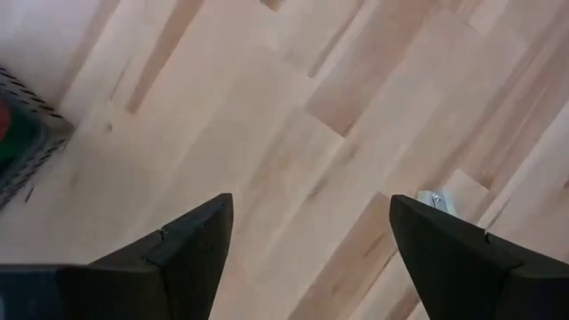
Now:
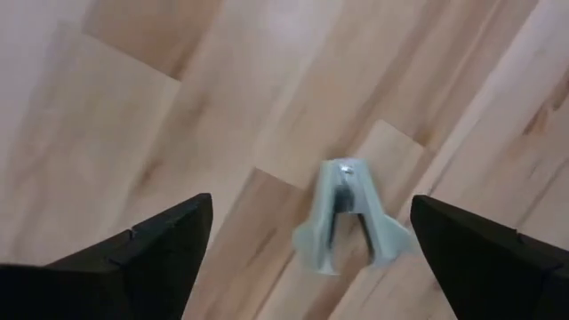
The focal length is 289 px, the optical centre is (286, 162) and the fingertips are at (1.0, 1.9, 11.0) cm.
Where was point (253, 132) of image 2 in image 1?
[380, 170]
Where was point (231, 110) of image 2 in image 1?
[369, 156]
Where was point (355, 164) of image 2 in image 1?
[441, 195]
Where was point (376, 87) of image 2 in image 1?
[457, 148]
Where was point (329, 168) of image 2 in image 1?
[424, 195]
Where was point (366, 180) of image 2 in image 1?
[449, 207]
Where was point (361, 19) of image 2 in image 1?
[450, 108]
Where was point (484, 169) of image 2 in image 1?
[534, 210]
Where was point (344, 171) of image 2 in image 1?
[435, 198]
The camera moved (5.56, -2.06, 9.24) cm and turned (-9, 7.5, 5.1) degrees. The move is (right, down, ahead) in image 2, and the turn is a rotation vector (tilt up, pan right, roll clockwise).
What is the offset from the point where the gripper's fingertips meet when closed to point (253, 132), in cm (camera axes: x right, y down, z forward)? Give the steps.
In image 1: (380, 170)
Lens distortion: small
With the camera's turn undone = (380, 170) rotated by (9, -7.5, -5.1) degrees = (339, 118)
Disparity in x = 339 - 253 = 86 px
Pixels from centre = 339 - 286 = 53 px
Depth = (focal length * move right - pixels from centre * move ahead) / disparity = (289 * 5.56 - 53 * 9.24) / 86 = (1606.84 - 489.72) / 86 = 1117.12 / 86 = 13.0 cm
Right of the camera = (x - centre x) * depth / focal length = (253 - 286) * 13.0 / 289 = -1.5 cm
Down from the camera = (y - centre y) * depth / focal length = (132 - 162) * 13.0 / 289 = -1.3 cm
Offset = (right, down, depth) - fingertips = (-1.5, -1.3, 13.0) - (1.0, 1.9, 11.0) = (-2.5, -3.2, 2.0) cm
Would closing now pinch that exact spot? no
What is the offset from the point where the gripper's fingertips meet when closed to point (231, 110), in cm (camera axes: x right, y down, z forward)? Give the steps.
In image 1: (369, 156)
Lens distortion: small
With the camera's turn undone = (369, 156) rotated by (9, -7.5, -5.1) degrees = (328, 105)
Disparity in x = 328 - 231 = 97 px
Pixels from centre = 328 - 286 = 42 px
Depth = (focal length * move right - pixels from centre * move ahead) / disparity = (289 * 5.56 - 42 * 9.24) / 97 = (1606.84 - 388.08) / 97 = 1218.76 / 97 = 12.6 cm
Right of the camera = (x - centre x) * depth / focal length = (231 - 286) * 12.6 / 289 = -2.4 cm
Down from the camera = (y - centre y) * depth / focal length = (110 - 162) * 12.6 / 289 = -2.3 cm
Offset = (right, down, depth) - fingertips = (-2.4, -2.3, 12.6) - (1.0, 1.9, 11.0) = (-3.4, -4.2, 1.6) cm
Would closing now pinch that exact spot? no
